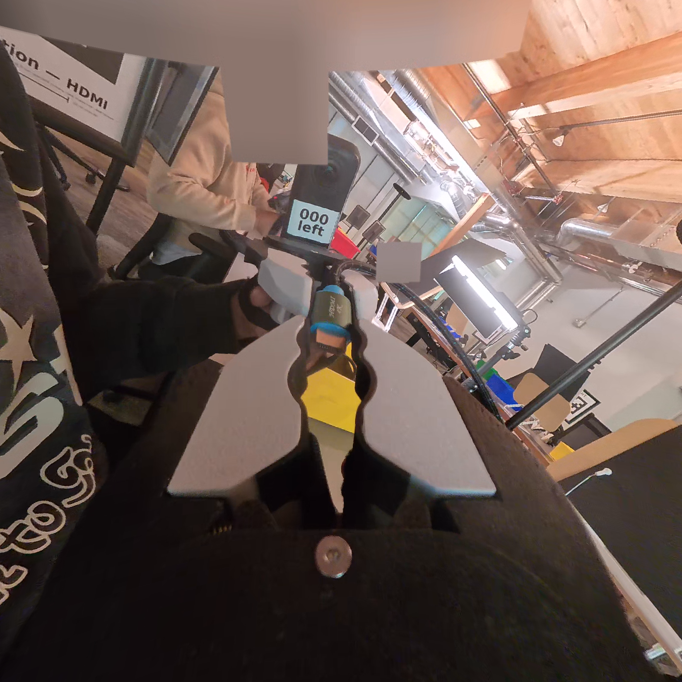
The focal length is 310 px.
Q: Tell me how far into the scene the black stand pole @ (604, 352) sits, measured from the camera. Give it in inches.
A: about 58.6in
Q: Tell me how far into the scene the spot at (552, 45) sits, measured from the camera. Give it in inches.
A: about 125.1in
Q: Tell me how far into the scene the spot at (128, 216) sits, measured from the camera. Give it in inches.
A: about 84.7in
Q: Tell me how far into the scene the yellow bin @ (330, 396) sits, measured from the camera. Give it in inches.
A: about 18.4in
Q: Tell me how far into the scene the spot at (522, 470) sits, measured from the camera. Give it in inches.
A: about 2.7in
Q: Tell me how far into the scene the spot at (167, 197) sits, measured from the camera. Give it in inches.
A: about 31.3in
